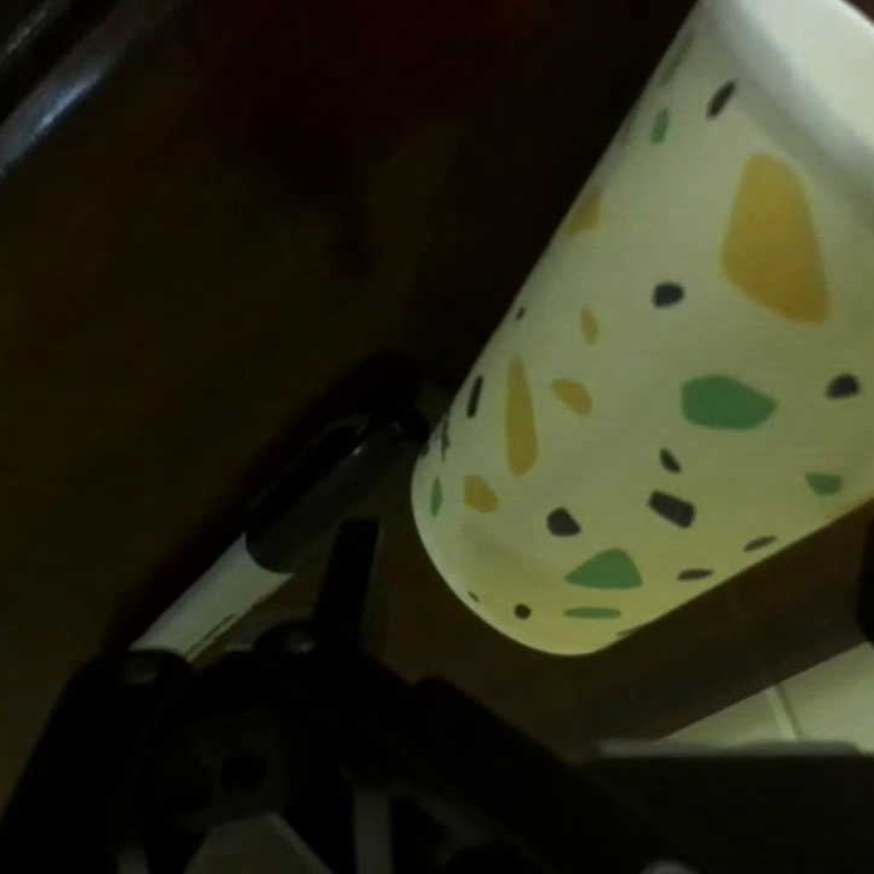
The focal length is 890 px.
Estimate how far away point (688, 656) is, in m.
0.297
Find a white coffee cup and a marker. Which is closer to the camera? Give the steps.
White coffee cup: pixel (709, 329), depth ~ 11.9 cm
Marker: pixel (321, 491), depth ~ 20.5 cm
Comparison: 11.9 < 20.5
Answer: white coffee cup
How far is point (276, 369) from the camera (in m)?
0.200
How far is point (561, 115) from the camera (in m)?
0.170
